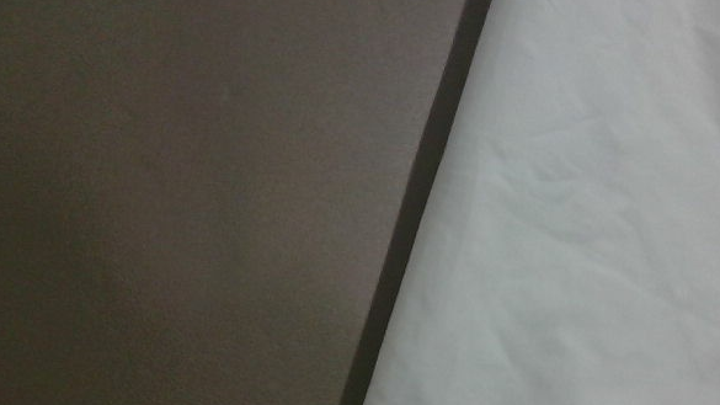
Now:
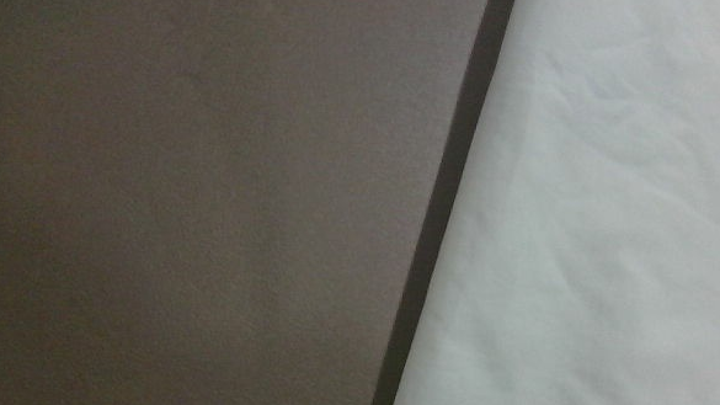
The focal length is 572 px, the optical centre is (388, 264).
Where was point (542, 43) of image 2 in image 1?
[490, 128]
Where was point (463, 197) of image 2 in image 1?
[410, 278]
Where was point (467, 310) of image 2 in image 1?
[410, 388]
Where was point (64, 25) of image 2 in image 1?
[19, 116]
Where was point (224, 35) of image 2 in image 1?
[179, 123]
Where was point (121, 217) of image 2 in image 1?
[70, 306]
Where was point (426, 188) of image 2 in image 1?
[374, 269]
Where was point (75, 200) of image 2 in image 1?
[24, 290]
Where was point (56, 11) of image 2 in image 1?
[10, 102]
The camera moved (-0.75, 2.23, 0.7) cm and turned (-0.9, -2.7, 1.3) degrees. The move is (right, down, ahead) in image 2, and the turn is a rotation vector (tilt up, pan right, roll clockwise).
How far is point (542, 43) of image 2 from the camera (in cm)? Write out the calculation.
Match in image 1: (490, 128)
Lens distortion: small
With the camera's turn undone = (490, 128) rotated by (0.9, 2.7, -1.3) degrees = (515, 115)
Parallax in y = 115 - 43 = 72 px
Pixels from centre = 115 - 264 = -149 px
Depth = (focal length × move down - pixels from centre × move ahead) / parallax = (572 × 2.23 - (-149) × 0.7) / 72 = (1275.56 - (-104.3)) / 72 = 1379.86 / 72 = 19.2 cm
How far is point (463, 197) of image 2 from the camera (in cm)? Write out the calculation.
Match in image 1: (410, 278)
Lens distortion: small
With the camera's turn undone = (410, 278) rotated by (0.9, 2.7, -1.3) degrees = (437, 268)
Parallax in y = 268 - 197 = 71 px
Pixels from centre = 268 - 264 = 4 px
Depth = (focal length × move down - pixels from centre × move ahead) / parallax = (572 × 2.23 - 4 × 0.7) / 71 = (1275.56 - 2.8) / 71 = 1272.76 / 71 = 17.9 cm
